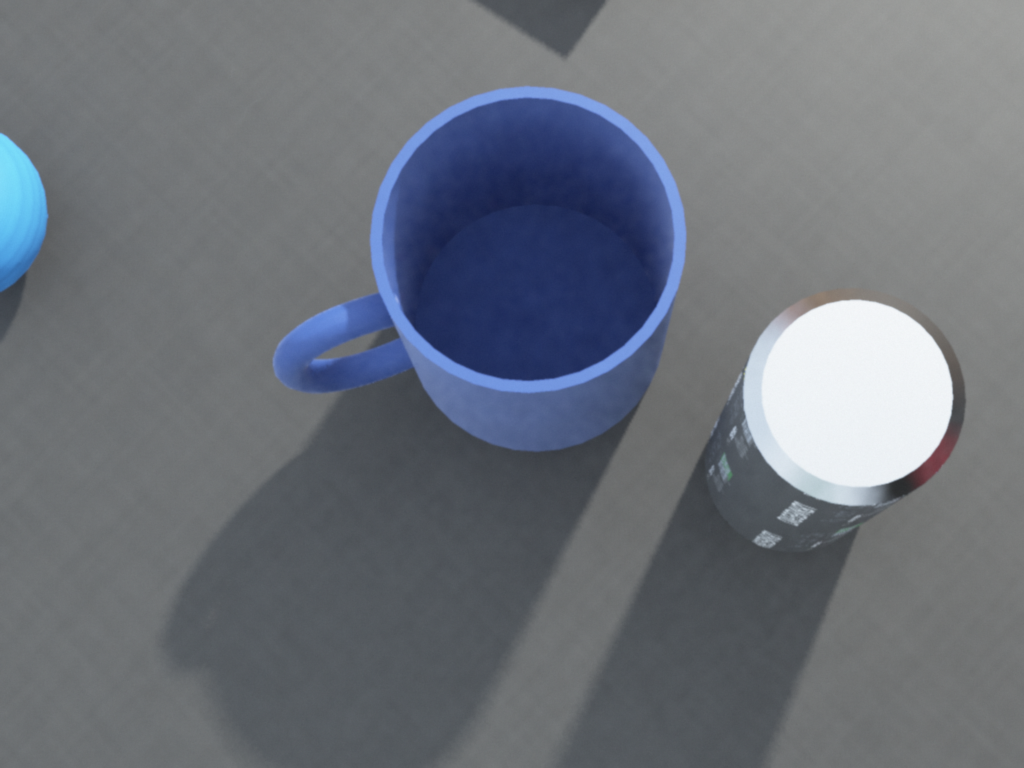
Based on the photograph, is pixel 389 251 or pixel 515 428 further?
pixel 515 428

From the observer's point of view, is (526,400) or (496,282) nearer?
(526,400)

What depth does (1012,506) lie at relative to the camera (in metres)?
0.549

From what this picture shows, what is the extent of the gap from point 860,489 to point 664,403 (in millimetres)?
146

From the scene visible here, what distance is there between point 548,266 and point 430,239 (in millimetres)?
42

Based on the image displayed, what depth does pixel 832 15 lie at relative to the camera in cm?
58.0

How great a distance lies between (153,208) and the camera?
1.888ft

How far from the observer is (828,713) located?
0.539 metres

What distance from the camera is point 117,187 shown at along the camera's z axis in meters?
0.577

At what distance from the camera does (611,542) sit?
0.551 metres

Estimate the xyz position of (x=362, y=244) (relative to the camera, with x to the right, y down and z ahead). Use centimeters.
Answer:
(-4.8, -4.5, 57.1)

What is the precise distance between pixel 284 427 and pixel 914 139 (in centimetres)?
22.2

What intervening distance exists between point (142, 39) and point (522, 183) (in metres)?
0.142

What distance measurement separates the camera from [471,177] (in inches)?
20.59

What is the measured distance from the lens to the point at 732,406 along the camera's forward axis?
1.496ft

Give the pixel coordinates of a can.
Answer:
(834, 419)

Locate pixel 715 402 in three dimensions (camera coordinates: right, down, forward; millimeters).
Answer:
(64, 6, 558)

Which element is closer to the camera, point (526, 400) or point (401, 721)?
point (526, 400)
